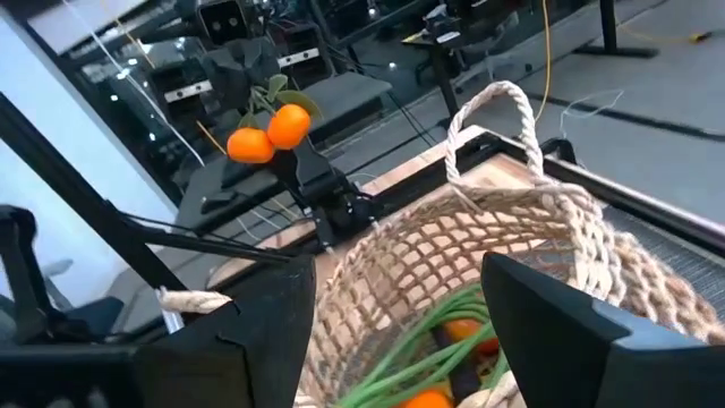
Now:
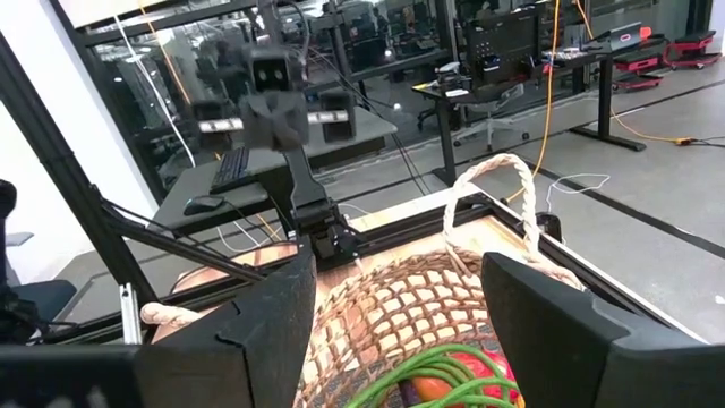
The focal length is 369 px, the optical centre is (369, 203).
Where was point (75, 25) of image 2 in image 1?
[57, 51]
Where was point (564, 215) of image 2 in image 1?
[578, 140]
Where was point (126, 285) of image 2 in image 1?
[160, 287]
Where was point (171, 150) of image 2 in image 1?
[180, 156]
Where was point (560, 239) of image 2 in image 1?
[574, 162]
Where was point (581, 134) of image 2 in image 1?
[587, 53]
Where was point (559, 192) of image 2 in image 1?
[572, 118]
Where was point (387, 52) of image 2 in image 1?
[371, 11]
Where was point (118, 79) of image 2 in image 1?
[114, 98]
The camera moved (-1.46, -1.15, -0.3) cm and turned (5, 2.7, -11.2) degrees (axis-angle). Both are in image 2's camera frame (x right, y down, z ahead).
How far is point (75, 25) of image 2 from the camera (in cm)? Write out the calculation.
In image 1: (57, 51)
Lens distortion: small
Corrected for the turn = (57, 51) rotated by (-5, -2.7, 11.2) degrees = (72, 24)
Shift in x = 72 − 75 = -3 px, too small to triangulate
Depth ≈ 300.6 cm
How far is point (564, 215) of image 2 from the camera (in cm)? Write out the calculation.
In image 1: (578, 140)
Lens distortion: small
Corrected for the turn = (578, 140) rotated by (-5, -2.7, 11.2) degrees = (559, 212)
Shift in x = 559 − 564 = -5 px, too small to triangulate
Depth ≈ 216.9 cm
